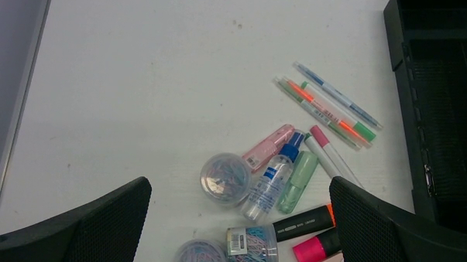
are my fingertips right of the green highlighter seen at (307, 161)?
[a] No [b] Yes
a
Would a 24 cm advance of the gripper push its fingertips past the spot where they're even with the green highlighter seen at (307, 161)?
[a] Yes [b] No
a
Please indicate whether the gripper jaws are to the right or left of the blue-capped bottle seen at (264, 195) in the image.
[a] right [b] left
b
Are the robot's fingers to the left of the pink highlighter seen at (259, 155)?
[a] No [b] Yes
b
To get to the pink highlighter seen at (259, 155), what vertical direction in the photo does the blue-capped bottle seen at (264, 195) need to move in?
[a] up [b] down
a
